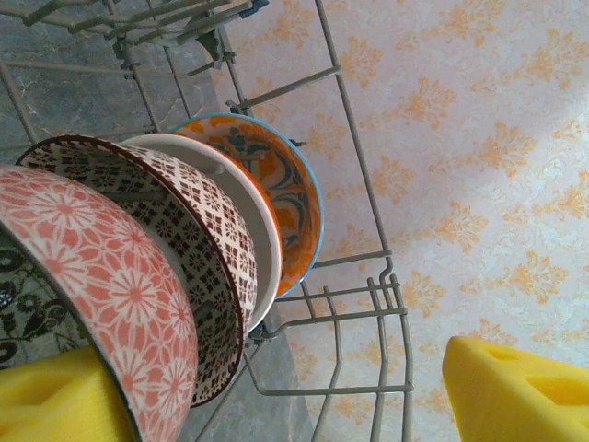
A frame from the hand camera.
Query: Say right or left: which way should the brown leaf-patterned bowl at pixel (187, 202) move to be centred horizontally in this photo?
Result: Right.
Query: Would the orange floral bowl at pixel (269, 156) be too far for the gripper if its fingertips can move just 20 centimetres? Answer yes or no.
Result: No.
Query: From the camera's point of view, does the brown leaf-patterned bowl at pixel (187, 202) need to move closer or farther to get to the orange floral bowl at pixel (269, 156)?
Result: Farther.
